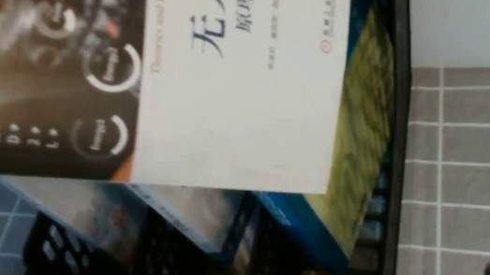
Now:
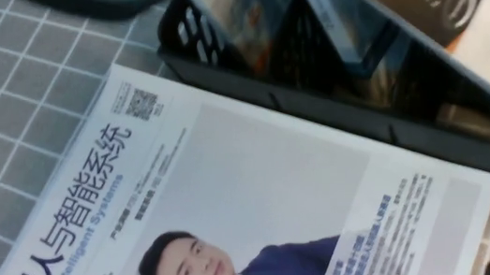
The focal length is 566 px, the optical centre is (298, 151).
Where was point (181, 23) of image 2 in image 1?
[45, 242]
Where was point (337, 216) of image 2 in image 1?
out of view
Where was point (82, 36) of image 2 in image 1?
out of view
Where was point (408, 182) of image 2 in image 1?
out of view
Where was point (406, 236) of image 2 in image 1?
out of view
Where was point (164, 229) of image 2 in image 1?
out of view
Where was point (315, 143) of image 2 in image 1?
out of view
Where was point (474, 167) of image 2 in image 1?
out of view
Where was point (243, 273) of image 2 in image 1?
out of view
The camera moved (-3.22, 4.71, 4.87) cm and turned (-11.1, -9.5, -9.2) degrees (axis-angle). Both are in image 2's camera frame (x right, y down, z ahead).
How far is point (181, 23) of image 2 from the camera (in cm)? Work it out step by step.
In image 1: (45, 242)
Lens distortion: small
Corrected for the turn = (45, 242) rotated by (11.1, 9.5, 9.2) degrees = (150, 98)
Parallax in y = 98 - 23 = 75 px
Pixels from centre = 98 - 151 = -53 px
Depth = (focal length * move down - pixels from centre * move ahead) / parallax = (566 * 4.71 - (-53) * 4.87) / 75 = (2665.86 - (-258.11)) / 75 = 2923.97 / 75 = 39.0 cm
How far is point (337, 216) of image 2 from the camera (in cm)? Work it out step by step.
In image 1: out of view, so can't triangulate
Depth: about 35.5 cm
